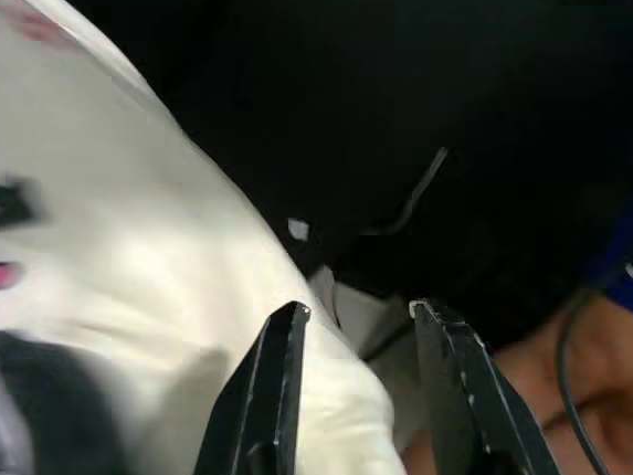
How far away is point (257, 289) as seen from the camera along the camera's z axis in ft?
0.51

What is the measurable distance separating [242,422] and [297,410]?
0.01m

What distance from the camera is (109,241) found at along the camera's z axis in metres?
0.13

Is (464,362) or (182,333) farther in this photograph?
(182,333)

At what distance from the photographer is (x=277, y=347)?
0.285ft

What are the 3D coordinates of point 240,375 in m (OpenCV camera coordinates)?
(-0.014, 0.025, 0.081)

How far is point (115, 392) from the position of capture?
0.340ft

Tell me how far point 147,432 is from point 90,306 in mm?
34

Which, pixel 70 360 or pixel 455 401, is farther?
pixel 70 360

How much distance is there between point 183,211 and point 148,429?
84 mm

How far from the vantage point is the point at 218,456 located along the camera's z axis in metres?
0.07

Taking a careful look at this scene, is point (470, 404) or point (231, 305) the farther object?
point (231, 305)

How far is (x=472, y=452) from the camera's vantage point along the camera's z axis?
0.07 m

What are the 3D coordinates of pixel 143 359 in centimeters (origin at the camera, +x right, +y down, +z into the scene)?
(-4.2, 2.9, 10.9)

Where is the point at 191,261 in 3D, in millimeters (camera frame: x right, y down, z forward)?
(-41, 8, 150)

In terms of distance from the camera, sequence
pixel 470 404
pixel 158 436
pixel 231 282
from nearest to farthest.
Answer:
pixel 470 404 → pixel 158 436 → pixel 231 282

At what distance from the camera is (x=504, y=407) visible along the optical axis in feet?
0.24

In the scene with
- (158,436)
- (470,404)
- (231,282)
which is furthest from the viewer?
(231,282)

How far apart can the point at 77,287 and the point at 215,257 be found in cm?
4.7

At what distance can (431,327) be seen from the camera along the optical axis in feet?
0.31

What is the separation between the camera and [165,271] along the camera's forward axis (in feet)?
0.45

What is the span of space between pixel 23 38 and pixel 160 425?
0.603ft
